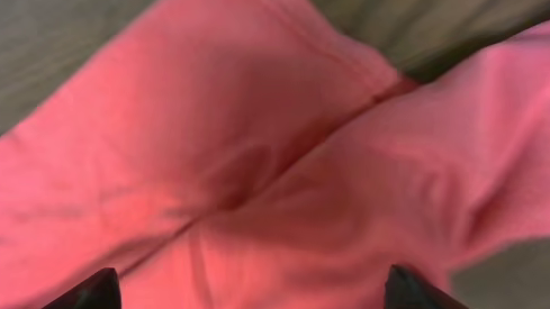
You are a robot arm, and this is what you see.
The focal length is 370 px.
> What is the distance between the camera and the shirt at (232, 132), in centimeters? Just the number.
19.8
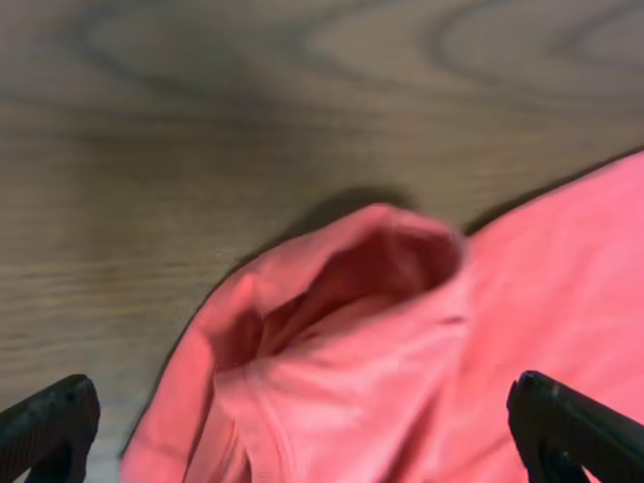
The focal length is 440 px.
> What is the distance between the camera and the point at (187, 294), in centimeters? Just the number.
20.6
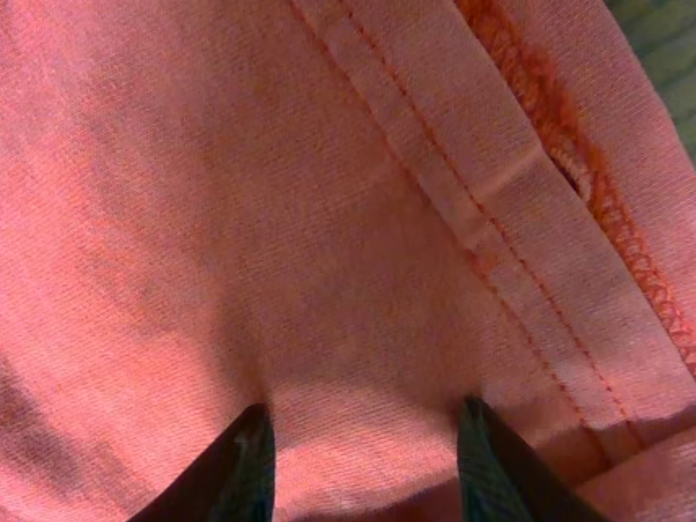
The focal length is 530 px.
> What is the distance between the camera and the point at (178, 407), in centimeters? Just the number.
10.1
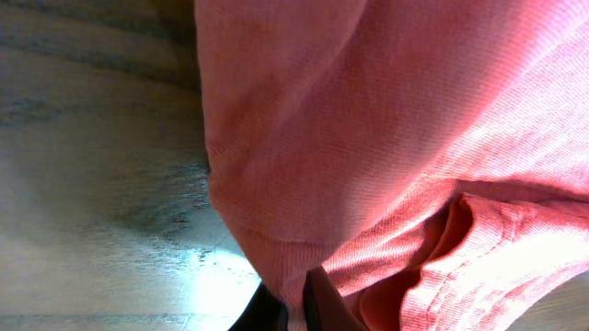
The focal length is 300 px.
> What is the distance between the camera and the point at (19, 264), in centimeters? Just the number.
7.1
